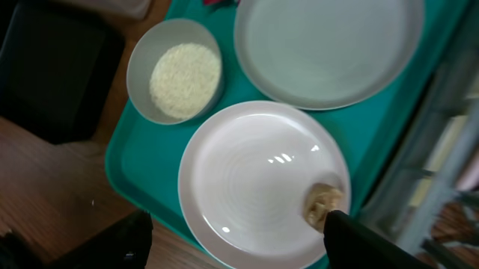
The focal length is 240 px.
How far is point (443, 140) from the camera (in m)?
0.166
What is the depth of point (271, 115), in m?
0.270
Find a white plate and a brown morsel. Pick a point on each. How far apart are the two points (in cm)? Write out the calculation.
White plate: pixel (255, 179), depth ≈ 28.0 cm
Brown morsel: pixel (322, 205), depth ≈ 24.2 cm
Difference across the image ≈ 6.7 cm
Depth difference = 28.0 − 24.2 = 3.8 cm
Total distance = √(difference across the image² + depth difference²) = √(6.7² + 3.8²) = 7.7 cm
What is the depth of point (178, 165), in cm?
31.2
